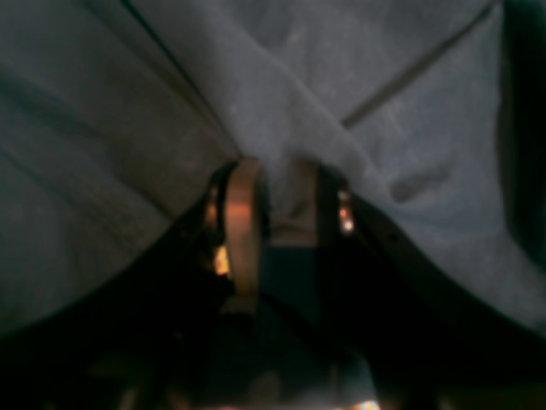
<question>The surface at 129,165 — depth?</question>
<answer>11.1 centimetres</answer>
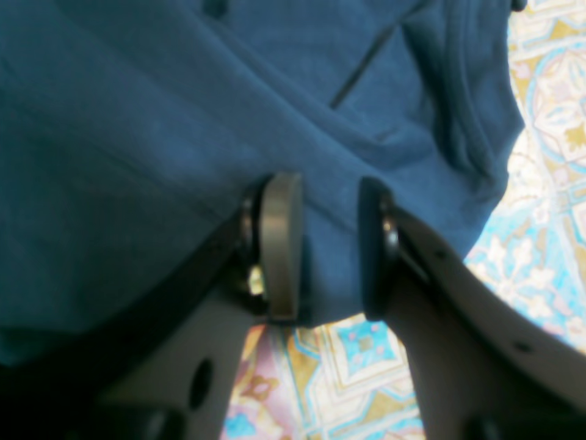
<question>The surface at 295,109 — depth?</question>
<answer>16.4 centimetres</answer>
